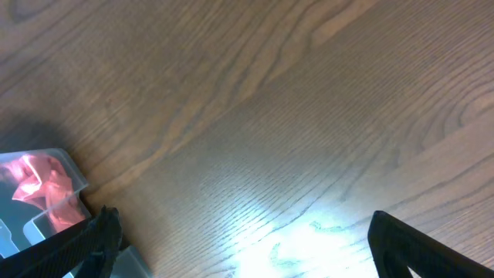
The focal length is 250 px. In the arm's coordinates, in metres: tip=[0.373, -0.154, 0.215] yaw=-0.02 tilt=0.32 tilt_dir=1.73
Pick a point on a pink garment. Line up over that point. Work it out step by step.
Pink garment: pixel (38, 173)
Going straight down, the gripper lands at: (255, 146)
Offset right in the picture ≈ -0.247 m
Offset up in the picture ≈ -0.029 m
Picture right, in the arm's axes = (cos(yaw), sin(yaw)) = (cos(-0.02), sin(-0.02)) = (1.000, -0.020)
Picture up, in the arm's axes = (-sin(yaw), cos(yaw)) = (0.020, 1.000)
Move = offset right × picture right + offset up × picture up = -0.247 × (1.000, -0.020) + (-0.029) × (0.020, 1.000) = (-0.248, -0.024) m
Goal = tip + move = (0.373, -0.154) + (-0.248, -0.024) = (0.125, -0.178) m
Length of the move = √((-0.248)² + (-0.024)²) = 0.249 m
Lined up to begin with (within 0.02 m)? 0.249 ≥ 0.02, so no
